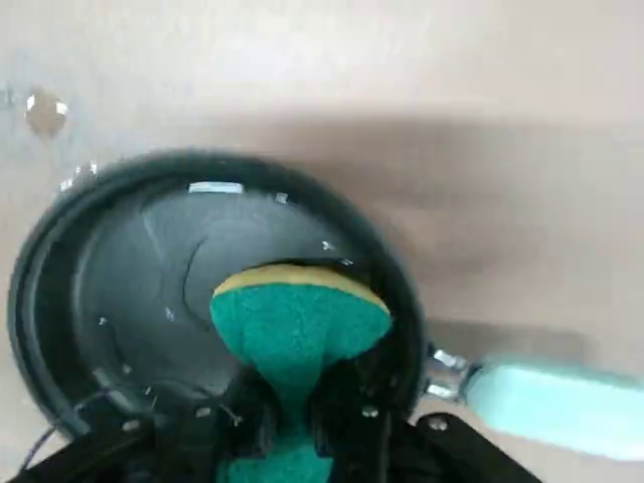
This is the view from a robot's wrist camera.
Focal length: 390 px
- How far do you reckon the black pan at [130, 291] is from the sponge at [299, 320]?
[1] 3.6 in
[2] 2.0 in
[3] 1.1 in
- 1
- Based on this photo, what's the distance between the spot at pixel [576, 219] and the spot at pixel [394, 333]?
[1] 1.6 in
[2] 3.4 in
[3] 0.7 in
[4] 7.3 in
- 2
- How far is the spot at pixel [160, 29] to the spot at pixel [500, 71]?
[1] 4.9 in
[2] 2.5 in
- 1
- Distance from camera to the sponge at [299, 320]: does it exceed 10 in?
[1] Yes
[2] No
- 2
- Estimate the depth separation of the black pan at [130, 291] relative to the spot at pixel [160, 29].
[1] 1.3 in
[2] 0.3 in
[3] 0.6 in
- 1
- Measure the spot at pixel [359, 324] to the spot at pixel [530, 234], straight line.
[1] 5.9 in
[2] 3.3 in
[3] 10.5 in
- 2
